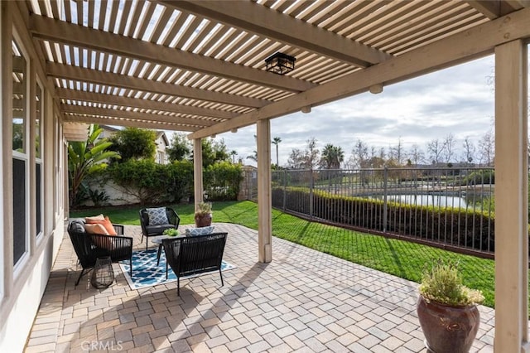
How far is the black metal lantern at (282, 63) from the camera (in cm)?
349.2
